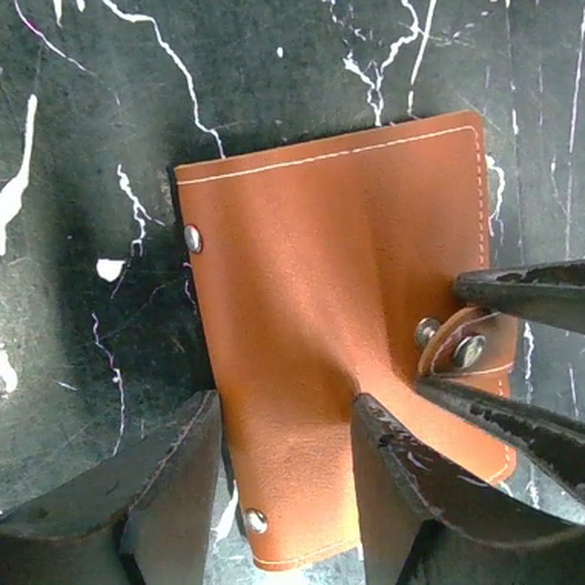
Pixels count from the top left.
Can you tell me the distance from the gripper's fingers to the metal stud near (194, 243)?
4.6 centimeters, roughly.
